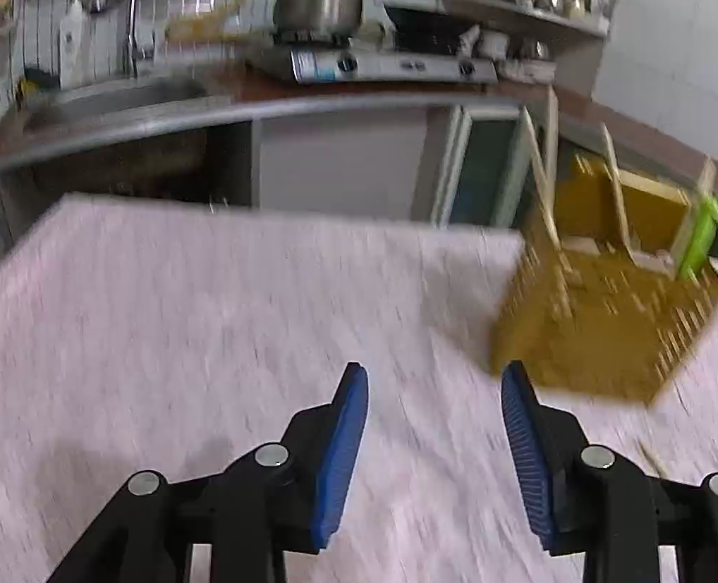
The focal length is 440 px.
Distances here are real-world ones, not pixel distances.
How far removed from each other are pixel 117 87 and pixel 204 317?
921mm

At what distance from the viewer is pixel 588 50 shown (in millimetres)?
1486

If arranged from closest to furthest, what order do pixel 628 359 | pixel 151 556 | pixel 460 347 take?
pixel 151 556 → pixel 628 359 → pixel 460 347

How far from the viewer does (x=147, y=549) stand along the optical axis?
5.7 centimetres

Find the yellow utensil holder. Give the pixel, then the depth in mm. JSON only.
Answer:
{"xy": [603, 327], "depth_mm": 271}

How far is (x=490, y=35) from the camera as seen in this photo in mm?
1571

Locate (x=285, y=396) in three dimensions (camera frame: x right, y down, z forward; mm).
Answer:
(-52, 72, 291)

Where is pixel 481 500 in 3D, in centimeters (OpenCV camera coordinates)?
(7.1, 13.1, 24.1)

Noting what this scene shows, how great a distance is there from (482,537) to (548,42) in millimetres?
2031

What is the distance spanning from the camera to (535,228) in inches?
11.72

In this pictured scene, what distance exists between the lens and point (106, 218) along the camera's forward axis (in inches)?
17.05

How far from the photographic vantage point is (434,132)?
1217 millimetres

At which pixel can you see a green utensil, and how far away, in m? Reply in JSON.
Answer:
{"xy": [702, 235], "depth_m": 0.268}

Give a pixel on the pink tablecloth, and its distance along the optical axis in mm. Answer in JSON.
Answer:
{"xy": [187, 327], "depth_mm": 329}

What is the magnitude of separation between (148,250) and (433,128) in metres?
1.018

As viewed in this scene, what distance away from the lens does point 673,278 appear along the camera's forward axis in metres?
0.236

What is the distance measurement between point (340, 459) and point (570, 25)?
180.6cm

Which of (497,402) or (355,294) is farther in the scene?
(355,294)

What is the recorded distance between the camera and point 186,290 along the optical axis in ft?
1.190

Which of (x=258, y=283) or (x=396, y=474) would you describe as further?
(x=258, y=283)
